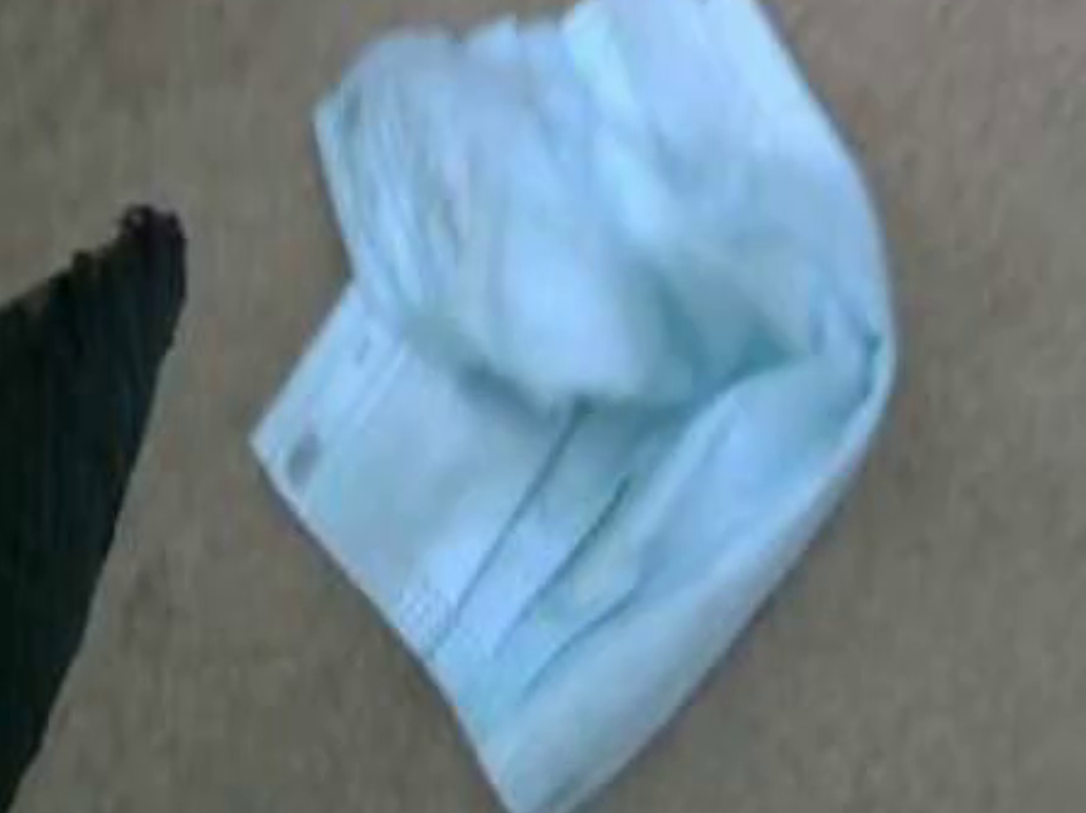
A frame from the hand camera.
By my estimate, the crumpled pale-blue tissue is 193 millimetres from the camera.
In reality, the crumpled pale-blue tissue is 105 millimetres wide.
